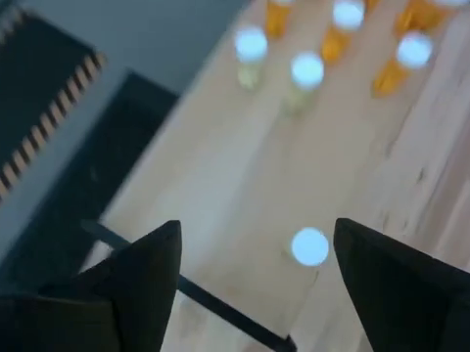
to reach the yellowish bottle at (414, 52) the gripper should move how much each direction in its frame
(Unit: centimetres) To land the fingertips on the yellowish bottle at (414, 52), translate the gripper 14.3 cm right, 6.6 cm up and 18.6 cm forward.
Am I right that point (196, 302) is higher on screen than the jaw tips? No.
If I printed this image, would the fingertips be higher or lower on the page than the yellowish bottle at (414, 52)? In the image, the fingertips appear lower than the yellowish bottle at (414, 52).
